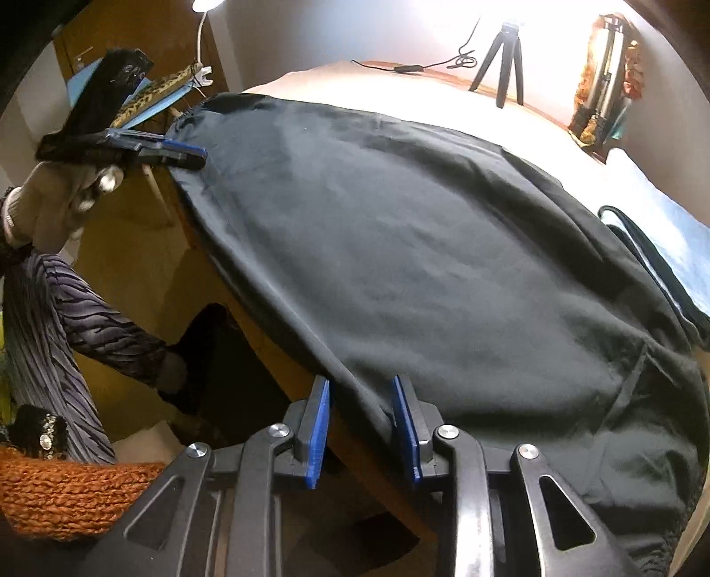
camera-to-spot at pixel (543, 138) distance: 27.6 centimeters
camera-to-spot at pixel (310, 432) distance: 7.8 centimeters
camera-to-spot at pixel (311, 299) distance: 16.0 centimeters
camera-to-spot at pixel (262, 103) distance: 34.4 centimeters
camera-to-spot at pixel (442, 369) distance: 13.0 centimeters
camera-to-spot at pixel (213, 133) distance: 31.5 centimeters
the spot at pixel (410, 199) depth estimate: 19.4 centimeters
